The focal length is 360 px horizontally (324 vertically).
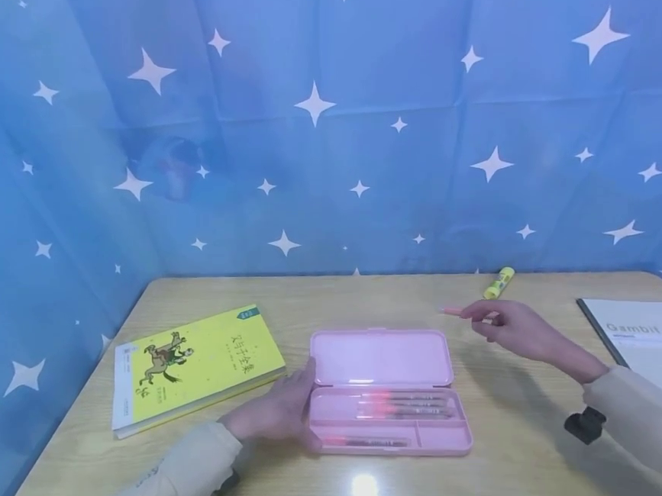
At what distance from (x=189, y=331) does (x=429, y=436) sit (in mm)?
406

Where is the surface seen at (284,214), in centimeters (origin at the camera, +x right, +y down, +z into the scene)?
(-8.4, -6.6, 65.2)

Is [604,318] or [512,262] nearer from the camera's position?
[604,318]

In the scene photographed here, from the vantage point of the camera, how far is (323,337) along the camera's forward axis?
0.56m

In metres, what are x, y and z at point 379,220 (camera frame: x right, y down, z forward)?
(0.086, -0.054, 0.655)

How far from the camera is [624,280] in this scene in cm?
70.4

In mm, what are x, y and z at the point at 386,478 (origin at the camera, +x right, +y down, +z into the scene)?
(63, 294, 410)

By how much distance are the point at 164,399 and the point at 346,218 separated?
42.6cm

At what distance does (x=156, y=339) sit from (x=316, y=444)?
13.15 inches

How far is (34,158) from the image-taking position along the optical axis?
47.5cm

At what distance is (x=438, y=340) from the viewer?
1.798ft

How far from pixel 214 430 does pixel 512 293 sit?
1.834 feet

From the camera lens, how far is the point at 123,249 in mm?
647

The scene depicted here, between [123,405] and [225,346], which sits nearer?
[123,405]

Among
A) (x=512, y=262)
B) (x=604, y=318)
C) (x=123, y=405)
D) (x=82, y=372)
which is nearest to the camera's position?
(x=123, y=405)

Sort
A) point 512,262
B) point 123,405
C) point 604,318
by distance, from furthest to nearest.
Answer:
1. point 512,262
2. point 604,318
3. point 123,405

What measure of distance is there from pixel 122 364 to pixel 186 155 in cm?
38.2

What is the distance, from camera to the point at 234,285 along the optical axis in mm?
732

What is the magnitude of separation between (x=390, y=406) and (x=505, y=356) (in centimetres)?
21.3

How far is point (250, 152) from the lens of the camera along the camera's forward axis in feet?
1.89

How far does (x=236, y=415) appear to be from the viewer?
378 millimetres

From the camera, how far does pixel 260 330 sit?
1.927ft

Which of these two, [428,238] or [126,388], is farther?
[428,238]
